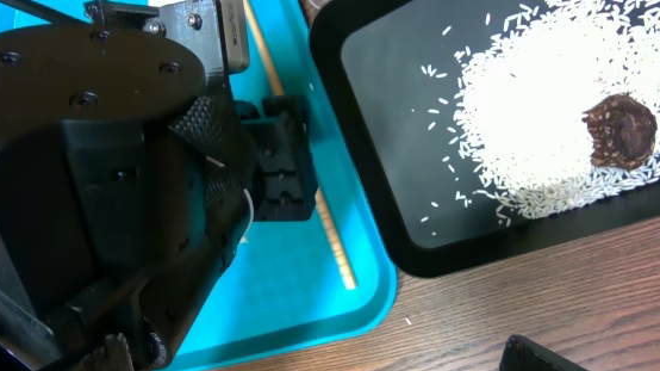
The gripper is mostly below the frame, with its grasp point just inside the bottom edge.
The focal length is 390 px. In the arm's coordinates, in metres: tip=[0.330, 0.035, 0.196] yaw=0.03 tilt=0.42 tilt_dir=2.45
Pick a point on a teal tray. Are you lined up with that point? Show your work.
Teal tray: pixel (281, 308)
Going straight down, the gripper lands at: (403, 220)
Offset right in the image: about -0.098 m
Offset up in the image: about -0.081 m
Image right, in the arm's axes = (cos(yaw), sin(yaw)) = (cos(0.03), sin(0.03)) = (1.000, 0.030)
Image up, in the arm's axes = (-sin(yaw), cos(yaw)) = (-0.030, 1.000)
Move = offset right * image right + offset up * image up = -0.098 * (1.000, 0.030) + (-0.081) * (-0.030, 1.000) = (-0.096, -0.084) m
New position = tip + move = (0.330, 0.035) + (-0.096, -0.084) = (0.234, -0.049) m
Distance to move = sqrt((-0.096)^2 + (-0.084)^2) = 0.128 m
Lined up (within 0.02 m)? 0.128 >= 0.02, so no
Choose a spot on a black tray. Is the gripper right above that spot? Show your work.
Black tray: pixel (381, 55)
Going straight down, the gripper lands at: (403, 220)
Offset right in the image: about -0.019 m
Offset up in the image: about 0.117 m
Image right, in the arm's axes = (cos(yaw), sin(yaw)) = (cos(0.03), sin(0.03)) = (1.000, 0.030)
Image up, in the arm's axes = (-sin(yaw), cos(yaw)) = (-0.030, 1.000)
Move = offset right * image right + offset up * image up = -0.019 * (1.000, 0.030) + 0.117 * (-0.030, 1.000) = (-0.023, 0.116) m
New position = tip + move = (0.330, 0.035) + (-0.023, 0.116) = (0.307, 0.151) m
Distance to move = sqrt((-0.023)^2 + 0.116^2) = 0.118 m
Lined up (within 0.02 m)? 0.118 >= 0.02, so no
